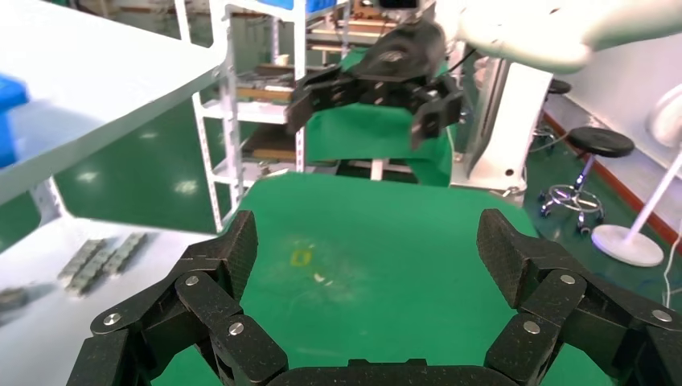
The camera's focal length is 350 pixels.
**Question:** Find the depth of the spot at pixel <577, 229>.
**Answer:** 2.21 m

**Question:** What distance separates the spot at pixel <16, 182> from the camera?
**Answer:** 0.31 m

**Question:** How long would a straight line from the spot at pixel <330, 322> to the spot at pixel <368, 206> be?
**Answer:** 0.30 m

